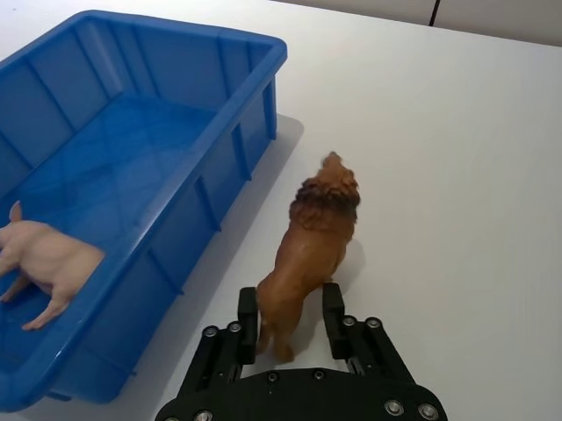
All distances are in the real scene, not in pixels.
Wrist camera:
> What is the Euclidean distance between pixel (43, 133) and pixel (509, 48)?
approx 436mm
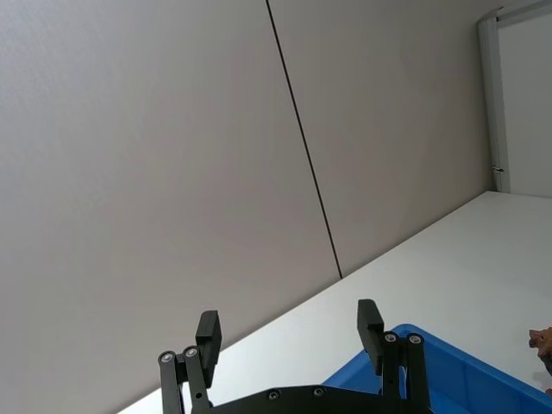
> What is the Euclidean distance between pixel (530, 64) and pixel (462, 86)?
approx 111mm
